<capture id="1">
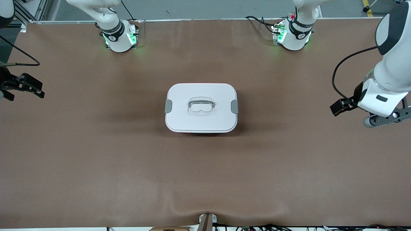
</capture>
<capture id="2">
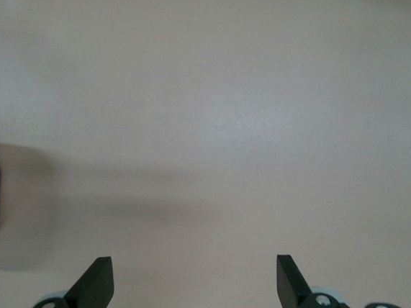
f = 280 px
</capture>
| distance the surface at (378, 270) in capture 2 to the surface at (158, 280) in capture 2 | 486 mm. |
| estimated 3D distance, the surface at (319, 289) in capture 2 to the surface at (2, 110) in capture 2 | 768 mm. |
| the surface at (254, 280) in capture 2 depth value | 597 mm. |
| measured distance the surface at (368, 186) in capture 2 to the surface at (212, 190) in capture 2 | 338 mm. |
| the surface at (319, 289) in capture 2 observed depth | 597 mm. |
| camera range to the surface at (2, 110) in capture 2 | 573 mm. |
